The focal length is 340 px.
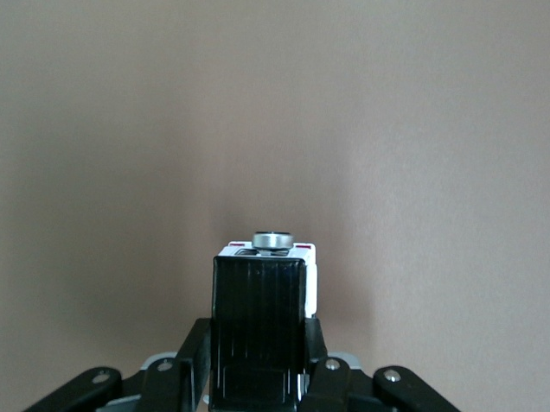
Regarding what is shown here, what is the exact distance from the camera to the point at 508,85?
187 millimetres

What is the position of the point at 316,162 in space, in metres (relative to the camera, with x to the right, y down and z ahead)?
(0.025, -0.026, 0.201)

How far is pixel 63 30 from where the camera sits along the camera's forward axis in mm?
239

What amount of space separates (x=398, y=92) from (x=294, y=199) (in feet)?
0.29

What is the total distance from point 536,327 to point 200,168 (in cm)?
20.9

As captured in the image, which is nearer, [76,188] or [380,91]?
[380,91]

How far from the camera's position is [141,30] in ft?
0.75

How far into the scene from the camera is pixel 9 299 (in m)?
0.23

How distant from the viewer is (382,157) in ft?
0.64

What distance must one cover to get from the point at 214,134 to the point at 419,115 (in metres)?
0.12

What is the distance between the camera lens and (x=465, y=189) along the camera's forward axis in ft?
0.61

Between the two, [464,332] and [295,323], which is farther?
[464,332]

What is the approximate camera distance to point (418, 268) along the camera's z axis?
0.611 ft

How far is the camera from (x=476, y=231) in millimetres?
183

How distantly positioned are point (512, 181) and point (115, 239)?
0.788 ft

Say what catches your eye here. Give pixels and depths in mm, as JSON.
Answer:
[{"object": "jeep", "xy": [262, 301], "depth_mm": 144}]

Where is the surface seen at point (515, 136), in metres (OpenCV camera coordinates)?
(0.134, -0.039, 0.184)
